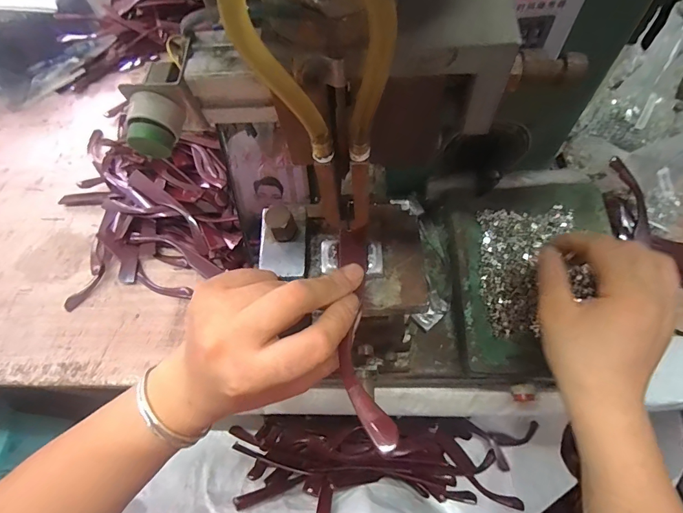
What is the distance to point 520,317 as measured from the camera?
1.241 ft

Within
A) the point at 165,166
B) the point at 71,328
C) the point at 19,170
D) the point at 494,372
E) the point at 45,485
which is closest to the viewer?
the point at 45,485

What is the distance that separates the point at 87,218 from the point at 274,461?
0.425m

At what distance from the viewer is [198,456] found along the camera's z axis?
51.3 centimetres

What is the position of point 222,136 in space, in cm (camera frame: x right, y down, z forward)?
(-10.6, -10.6, 35.0)

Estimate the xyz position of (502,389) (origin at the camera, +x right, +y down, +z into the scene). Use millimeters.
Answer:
(168, 138, 409)

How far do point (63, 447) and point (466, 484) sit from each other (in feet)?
1.561

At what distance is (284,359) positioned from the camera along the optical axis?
0.199 meters

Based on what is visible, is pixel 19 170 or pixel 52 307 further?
pixel 19 170

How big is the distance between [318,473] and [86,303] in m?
0.360

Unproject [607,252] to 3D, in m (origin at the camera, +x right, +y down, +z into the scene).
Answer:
(0.194, -0.003, 0.287)

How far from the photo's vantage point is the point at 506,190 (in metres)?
0.435

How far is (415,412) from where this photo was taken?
42.8 centimetres

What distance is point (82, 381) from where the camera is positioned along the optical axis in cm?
45.8

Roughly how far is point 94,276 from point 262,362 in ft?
1.374

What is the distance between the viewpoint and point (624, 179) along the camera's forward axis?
1.565ft

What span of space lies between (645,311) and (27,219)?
73.9 centimetres

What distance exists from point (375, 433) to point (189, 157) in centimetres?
47.9

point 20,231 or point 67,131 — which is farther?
point 67,131

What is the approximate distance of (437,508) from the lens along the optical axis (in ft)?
1.703

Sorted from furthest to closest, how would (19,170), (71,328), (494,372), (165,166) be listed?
(19,170), (165,166), (71,328), (494,372)

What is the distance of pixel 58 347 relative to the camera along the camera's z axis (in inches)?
18.74

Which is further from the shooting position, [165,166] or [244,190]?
[165,166]
